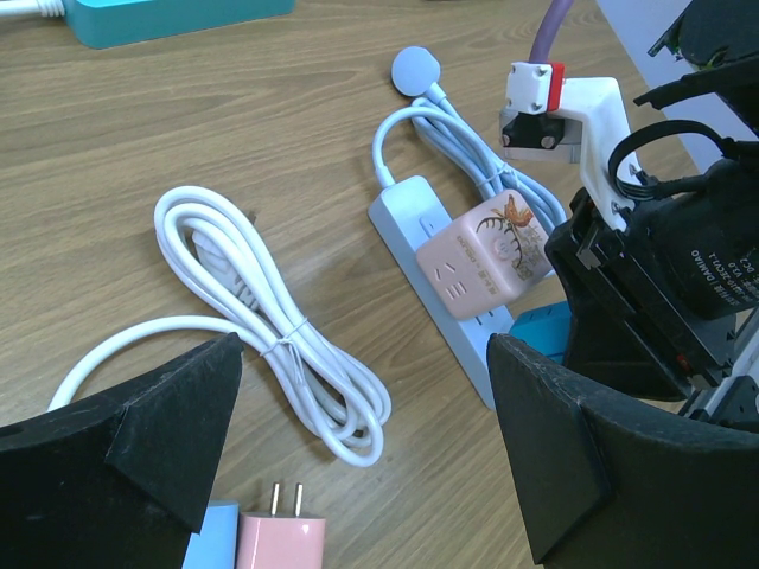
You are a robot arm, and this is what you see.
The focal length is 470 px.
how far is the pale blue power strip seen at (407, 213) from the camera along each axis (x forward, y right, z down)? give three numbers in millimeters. (314, 16, -52)
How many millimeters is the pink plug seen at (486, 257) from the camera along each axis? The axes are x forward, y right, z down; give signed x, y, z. (258, 58, -19)
